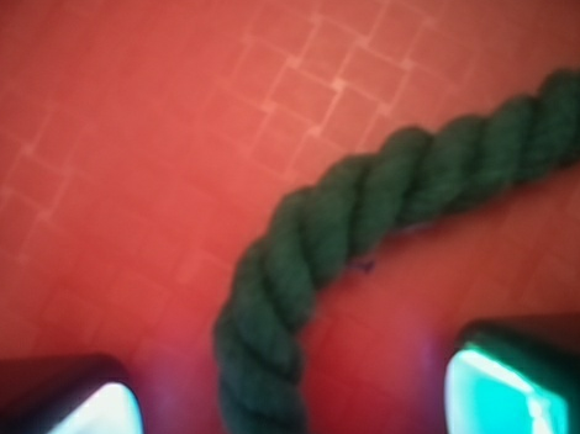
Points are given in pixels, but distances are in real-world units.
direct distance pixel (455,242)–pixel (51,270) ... 0.066 meters
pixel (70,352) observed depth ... 0.065 meters
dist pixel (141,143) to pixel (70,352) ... 0.036 meters
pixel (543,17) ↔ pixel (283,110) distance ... 0.045 meters
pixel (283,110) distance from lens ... 0.065 meters
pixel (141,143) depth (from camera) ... 0.067 meters
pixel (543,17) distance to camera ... 0.064 meters
